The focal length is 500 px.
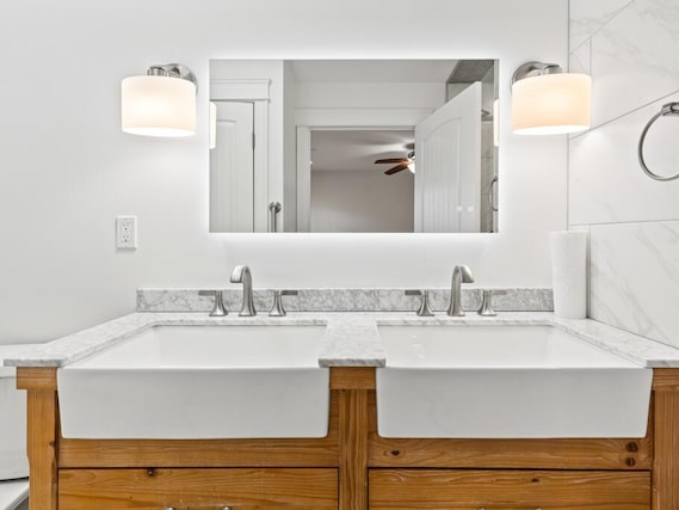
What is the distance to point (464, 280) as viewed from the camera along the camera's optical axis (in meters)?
1.39

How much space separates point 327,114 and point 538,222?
2.55ft

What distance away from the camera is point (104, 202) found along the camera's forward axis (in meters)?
1.64

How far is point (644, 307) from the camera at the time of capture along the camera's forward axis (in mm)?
1169

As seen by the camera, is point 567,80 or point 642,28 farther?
point 567,80

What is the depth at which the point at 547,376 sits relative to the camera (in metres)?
0.95

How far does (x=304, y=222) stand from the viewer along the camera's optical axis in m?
1.63

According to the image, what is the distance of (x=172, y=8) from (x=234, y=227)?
2.42 ft

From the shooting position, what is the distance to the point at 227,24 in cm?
164

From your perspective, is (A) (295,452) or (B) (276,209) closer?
(A) (295,452)

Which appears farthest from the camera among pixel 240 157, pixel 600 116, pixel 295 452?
pixel 240 157

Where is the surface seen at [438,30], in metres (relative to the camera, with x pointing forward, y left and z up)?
(1.62, -0.32, 0.73)

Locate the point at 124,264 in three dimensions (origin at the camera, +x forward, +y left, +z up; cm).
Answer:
(164, 70, -3)

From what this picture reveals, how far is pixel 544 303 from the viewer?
1592 mm

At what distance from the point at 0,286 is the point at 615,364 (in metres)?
1.79

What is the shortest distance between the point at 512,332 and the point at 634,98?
2.23 ft

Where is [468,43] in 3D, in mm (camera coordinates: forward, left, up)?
(1623, -423, 692)

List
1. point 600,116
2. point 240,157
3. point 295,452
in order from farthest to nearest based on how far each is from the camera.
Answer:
point 240,157, point 600,116, point 295,452

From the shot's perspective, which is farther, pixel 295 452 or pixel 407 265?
pixel 407 265

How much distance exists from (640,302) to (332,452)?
814 mm

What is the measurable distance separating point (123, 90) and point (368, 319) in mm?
1010

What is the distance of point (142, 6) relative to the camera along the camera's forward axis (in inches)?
64.2

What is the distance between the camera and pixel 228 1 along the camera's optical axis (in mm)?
1631
